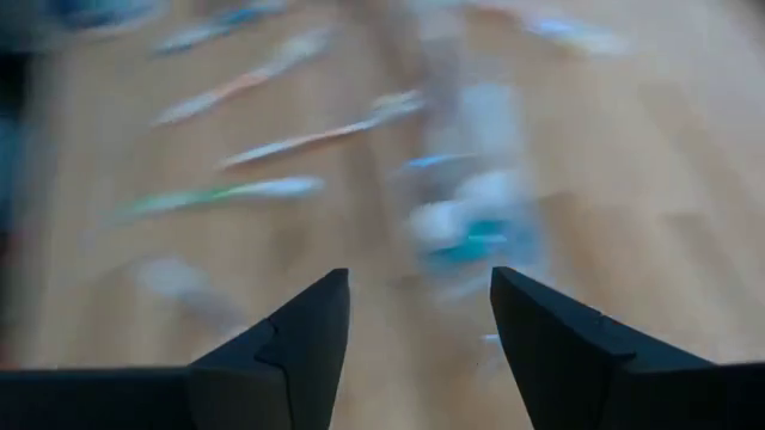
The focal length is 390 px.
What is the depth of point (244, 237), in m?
0.33
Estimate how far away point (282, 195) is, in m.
0.34
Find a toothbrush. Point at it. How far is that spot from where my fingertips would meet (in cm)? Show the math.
Where the fingertips would meet: pixel (427, 280), depth: about 10.9 cm
Toothbrush: pixel (306, 45), depth: about 40.5 cm
Ahead = object depth - fingertip depth = 40.5 - 10.9 = 29.6 cm
Right of the fingertips: about -9.8 cm
Down from the fingertips: about -19.6 cm
Total distance = sqrt(ahead^2 + right^2 + down^2) = sqrt(29.6^2 + (-9.8)^2 + (-19.6)^2) = 36.8 cm
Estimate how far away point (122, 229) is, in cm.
35.1
